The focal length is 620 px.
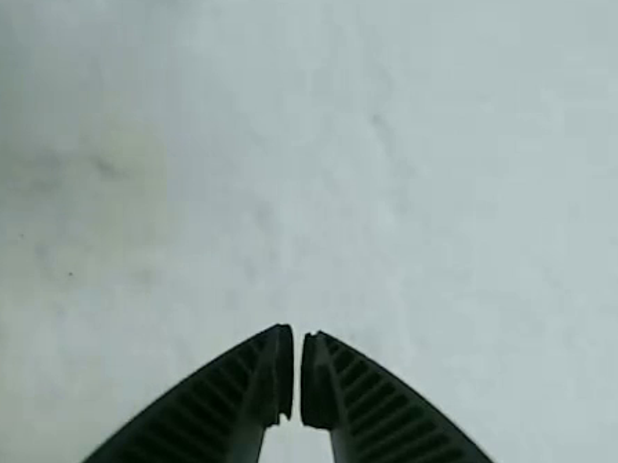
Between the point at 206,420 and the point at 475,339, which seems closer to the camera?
the point at 206,420

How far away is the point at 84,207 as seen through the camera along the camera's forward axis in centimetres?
20.8

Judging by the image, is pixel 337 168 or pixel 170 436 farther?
pixel 337 168

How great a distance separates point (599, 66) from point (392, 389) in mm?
140

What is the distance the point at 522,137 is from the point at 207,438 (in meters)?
0.149

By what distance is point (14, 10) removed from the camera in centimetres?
19.6

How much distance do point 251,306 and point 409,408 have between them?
11.4 cm

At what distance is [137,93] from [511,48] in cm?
11.8

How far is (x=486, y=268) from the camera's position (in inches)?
8.31

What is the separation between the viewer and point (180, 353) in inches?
8.58

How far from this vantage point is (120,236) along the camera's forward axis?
0.210 metres

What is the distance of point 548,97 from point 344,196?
0.072 meters

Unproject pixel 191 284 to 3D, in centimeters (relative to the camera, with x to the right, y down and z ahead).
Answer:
(-4.0, 1.8, 21.3)

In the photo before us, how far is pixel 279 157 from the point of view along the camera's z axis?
0.671 ft

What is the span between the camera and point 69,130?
20.3cm

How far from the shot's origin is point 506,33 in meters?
0.197

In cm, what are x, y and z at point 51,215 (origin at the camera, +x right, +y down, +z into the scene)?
(-8.5, -0.5, 20.9)

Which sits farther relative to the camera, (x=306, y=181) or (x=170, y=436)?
(x=306, y=181)

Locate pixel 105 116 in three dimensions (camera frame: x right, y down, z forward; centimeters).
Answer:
(-6.5, -3.7, 20.2)

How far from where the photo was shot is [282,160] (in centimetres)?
20.5

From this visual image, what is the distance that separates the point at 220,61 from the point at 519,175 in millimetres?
103
